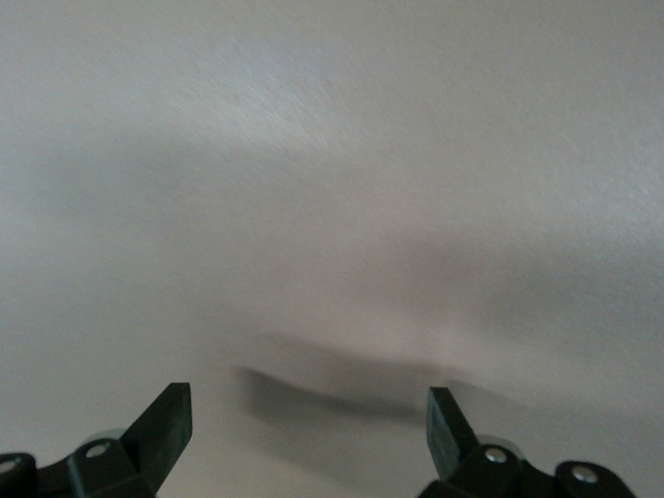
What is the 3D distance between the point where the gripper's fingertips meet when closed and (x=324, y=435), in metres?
0.015

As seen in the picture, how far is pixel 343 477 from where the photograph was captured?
0.555ft

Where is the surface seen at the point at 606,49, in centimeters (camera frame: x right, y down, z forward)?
(8.6, -6.5, 12.7)

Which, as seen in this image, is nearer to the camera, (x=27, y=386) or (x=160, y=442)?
(x=160, y=442)

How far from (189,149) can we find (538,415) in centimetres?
16.9

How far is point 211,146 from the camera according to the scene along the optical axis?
0.517ft

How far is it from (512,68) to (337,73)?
5.9cm

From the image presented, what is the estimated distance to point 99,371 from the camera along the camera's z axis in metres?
0.185

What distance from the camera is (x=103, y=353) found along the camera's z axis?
0.601ft

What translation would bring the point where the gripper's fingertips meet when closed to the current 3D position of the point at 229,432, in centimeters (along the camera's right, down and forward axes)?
(-3.6, 1.7, 1.2)

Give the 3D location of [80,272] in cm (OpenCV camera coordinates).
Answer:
(-11.4, 0.8, 17.9)

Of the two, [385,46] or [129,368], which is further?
[129,368]

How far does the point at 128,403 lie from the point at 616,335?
204 mm

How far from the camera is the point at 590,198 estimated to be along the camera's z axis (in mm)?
134

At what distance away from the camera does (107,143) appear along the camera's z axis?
0.166 metres

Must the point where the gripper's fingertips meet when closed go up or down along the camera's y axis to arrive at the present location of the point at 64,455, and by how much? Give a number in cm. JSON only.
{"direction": "down", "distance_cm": 3.8}

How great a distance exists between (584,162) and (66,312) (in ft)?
0.724

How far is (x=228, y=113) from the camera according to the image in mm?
154

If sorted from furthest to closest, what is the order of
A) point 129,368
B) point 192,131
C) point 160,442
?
point 129,368
point 192,131
point 160,442

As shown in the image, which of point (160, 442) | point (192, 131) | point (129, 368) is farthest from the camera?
point (129, 368)

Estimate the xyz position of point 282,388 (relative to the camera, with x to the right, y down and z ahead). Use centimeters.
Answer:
(-2.2, 5.7, 16.8)

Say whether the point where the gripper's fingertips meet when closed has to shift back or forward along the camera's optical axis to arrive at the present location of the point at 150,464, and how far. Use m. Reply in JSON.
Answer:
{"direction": "back", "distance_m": 0.047}

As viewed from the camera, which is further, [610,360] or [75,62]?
[75,62]

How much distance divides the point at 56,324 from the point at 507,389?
19.9 cm

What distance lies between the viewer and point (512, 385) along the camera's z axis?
0.490ft

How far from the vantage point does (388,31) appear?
0.453 ft

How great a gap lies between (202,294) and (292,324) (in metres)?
0.040
